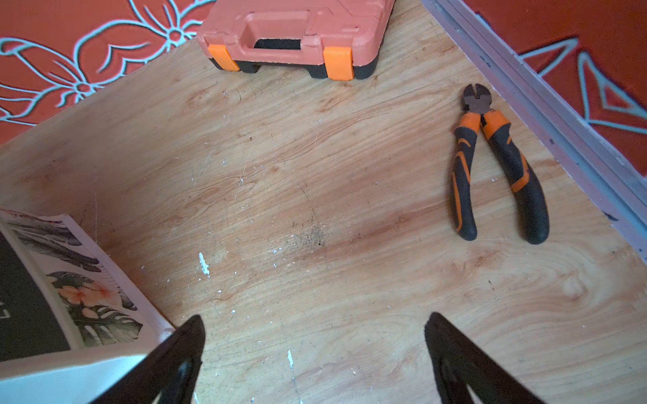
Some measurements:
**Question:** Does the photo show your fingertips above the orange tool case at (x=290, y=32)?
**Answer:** no

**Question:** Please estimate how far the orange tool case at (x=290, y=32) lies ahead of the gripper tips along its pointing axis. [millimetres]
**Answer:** about 311 millimetres

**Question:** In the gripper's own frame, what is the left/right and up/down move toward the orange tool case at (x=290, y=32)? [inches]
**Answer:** 1.5 inches left and 5.4 inches up

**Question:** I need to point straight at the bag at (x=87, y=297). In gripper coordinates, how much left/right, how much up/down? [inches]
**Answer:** 9.1 inches left and 3.9 inches down

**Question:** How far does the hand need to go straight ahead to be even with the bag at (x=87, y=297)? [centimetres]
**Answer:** about 9.6 centimetres

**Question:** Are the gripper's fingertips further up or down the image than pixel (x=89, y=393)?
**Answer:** up

